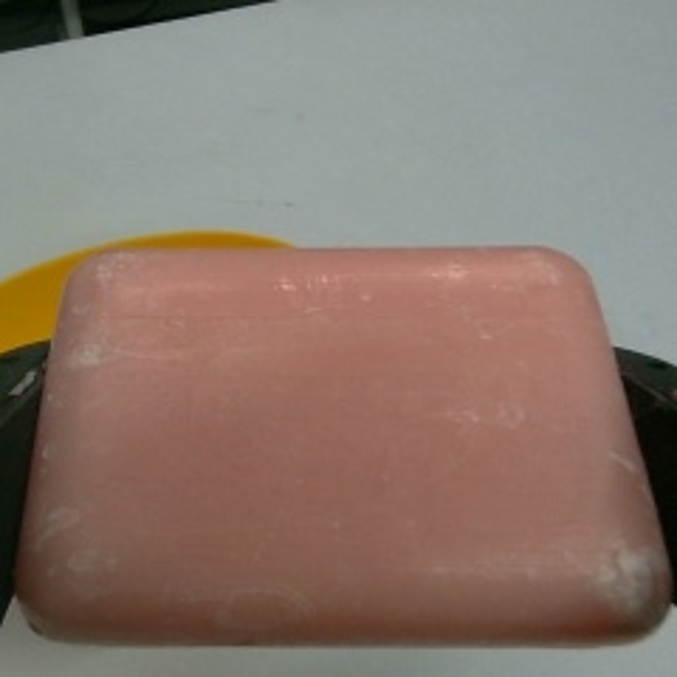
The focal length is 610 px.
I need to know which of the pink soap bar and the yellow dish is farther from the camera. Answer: the yellow dish
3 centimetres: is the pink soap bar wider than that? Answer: yes
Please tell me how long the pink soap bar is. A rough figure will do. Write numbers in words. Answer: seven centimetres
